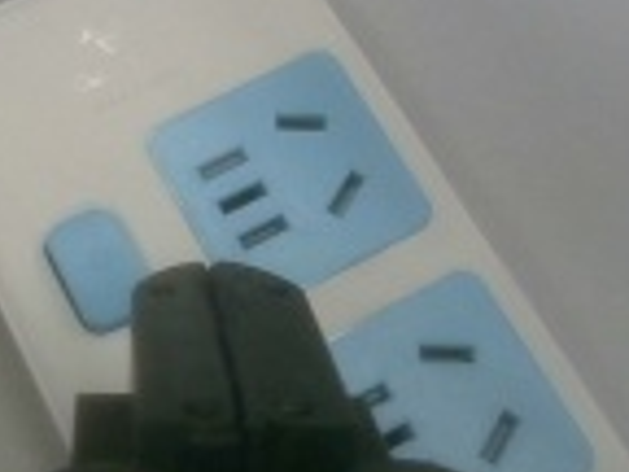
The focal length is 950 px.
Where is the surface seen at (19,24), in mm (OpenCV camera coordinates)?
(-48, -35, 151)

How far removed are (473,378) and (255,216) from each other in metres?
0.039

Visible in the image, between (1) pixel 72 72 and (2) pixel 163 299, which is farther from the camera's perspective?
(1) pixel 72 72

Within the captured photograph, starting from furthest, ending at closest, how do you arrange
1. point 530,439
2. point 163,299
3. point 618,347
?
point 618,347 → point 530,439 → point 163,299

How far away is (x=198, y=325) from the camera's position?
0.094m

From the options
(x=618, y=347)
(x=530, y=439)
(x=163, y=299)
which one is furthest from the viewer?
(x=618, y=347)

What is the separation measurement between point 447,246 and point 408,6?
0.067 meters

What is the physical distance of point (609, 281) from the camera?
184 mm

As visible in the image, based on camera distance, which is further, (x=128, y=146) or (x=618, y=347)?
(x=618, y=347)

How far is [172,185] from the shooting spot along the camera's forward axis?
0.145 metres

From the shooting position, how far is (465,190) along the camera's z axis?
0.608ft

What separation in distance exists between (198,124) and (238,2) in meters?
0.023

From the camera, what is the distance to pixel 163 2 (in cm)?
15.6

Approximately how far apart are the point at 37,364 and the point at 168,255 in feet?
0.084

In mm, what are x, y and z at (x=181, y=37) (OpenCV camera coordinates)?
(-22, -32, 154)

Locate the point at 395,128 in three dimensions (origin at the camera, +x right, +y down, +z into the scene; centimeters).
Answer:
(1.2, -1.7, 15.5)

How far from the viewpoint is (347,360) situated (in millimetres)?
140

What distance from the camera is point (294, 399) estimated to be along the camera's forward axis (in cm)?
8.3

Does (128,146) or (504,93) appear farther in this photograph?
(504,93)

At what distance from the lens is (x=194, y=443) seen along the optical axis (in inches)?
3.07

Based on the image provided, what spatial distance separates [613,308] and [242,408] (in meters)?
0.116

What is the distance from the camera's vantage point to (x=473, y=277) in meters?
0.147

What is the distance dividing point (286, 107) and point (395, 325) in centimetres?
3.8
